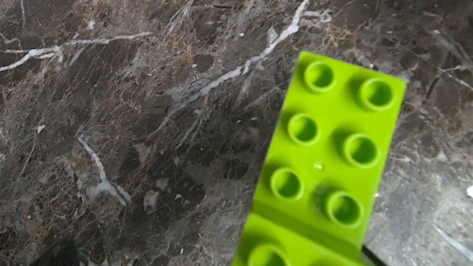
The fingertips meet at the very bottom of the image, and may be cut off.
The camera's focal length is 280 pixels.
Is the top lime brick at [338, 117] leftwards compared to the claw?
no
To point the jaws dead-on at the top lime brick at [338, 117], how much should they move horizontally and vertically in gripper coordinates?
It's 0.041 metres right and 0.045 metres up.
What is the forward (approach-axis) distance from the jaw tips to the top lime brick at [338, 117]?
It's 0.008 metres.
